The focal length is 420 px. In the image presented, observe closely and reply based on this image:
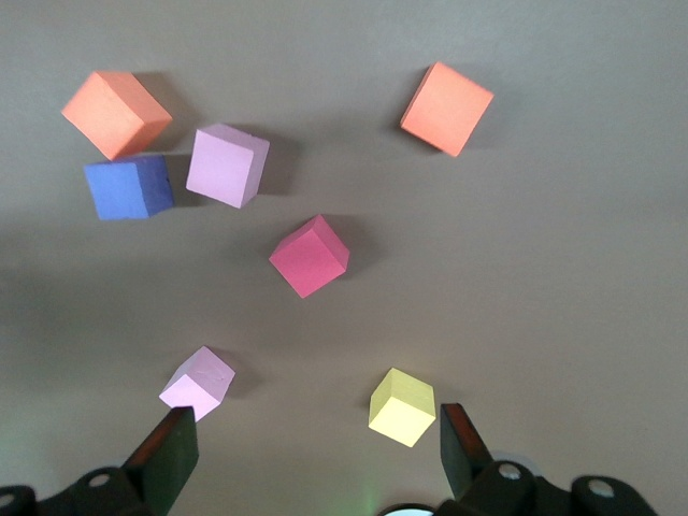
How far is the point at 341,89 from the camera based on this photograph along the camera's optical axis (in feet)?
1.41

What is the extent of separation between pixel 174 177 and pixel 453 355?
16.10 inches

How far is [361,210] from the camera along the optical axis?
477 millimetres

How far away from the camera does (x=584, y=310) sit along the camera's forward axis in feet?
1.63

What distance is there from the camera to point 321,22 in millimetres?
405

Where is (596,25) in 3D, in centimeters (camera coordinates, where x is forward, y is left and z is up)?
(38.2, -23.2, 21.8)

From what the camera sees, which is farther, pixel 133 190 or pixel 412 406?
pixel 412 406

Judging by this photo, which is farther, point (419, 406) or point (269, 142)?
point (419, 406)

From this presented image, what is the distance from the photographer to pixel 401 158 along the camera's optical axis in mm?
449

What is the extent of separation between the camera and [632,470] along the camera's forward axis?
1.923 ft

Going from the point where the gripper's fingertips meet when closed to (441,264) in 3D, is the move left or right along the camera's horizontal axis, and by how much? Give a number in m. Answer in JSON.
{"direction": "right", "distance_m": 0.123}

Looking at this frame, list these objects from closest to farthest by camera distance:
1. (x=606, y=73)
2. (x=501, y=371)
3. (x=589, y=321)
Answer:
(x=606, y=73) → (x=589, y=321) → (x=501, y=371)

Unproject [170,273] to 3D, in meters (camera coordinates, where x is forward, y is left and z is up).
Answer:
(0.537, 0.228, -0.018)

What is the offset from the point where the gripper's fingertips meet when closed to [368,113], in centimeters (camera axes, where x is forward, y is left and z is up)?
(27.1, -3.3, 21.3)

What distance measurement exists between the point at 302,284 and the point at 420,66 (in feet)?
0.83

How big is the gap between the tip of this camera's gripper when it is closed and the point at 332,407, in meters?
0.46

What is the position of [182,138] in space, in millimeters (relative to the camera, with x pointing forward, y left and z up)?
(467, 185, 137)

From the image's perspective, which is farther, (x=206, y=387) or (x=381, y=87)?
(x=206, y=387)

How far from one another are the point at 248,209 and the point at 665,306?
504mm

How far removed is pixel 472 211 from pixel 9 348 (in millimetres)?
689

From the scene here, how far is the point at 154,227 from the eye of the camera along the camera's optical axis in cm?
51.4

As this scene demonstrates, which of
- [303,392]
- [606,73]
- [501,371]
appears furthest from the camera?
[303,392]

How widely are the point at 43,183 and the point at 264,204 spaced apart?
0.28 meters

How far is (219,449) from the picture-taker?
2.150 feet

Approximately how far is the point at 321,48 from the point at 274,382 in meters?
0.43

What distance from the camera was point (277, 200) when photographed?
0.48 metres

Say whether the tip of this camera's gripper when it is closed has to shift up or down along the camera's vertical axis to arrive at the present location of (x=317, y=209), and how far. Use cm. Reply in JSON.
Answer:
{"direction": "up", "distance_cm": 11.8}
